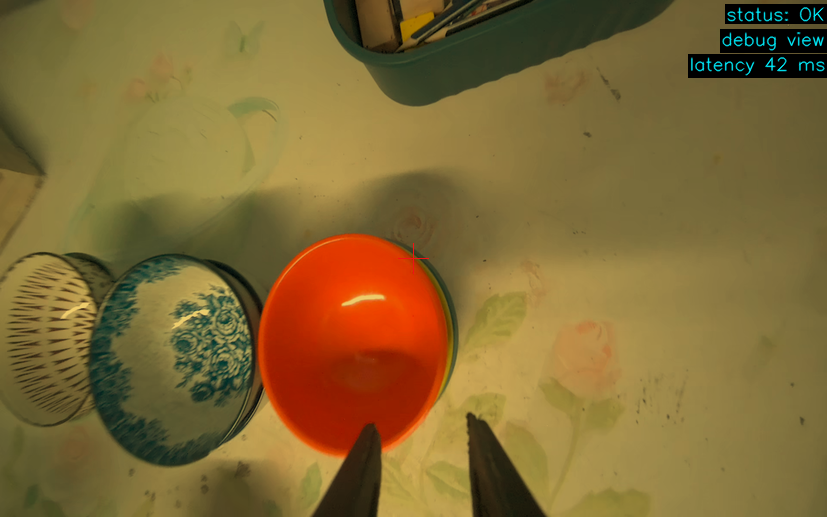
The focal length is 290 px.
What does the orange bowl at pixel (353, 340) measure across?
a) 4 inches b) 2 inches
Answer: a
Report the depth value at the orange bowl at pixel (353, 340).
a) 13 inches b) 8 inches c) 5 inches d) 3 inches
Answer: b
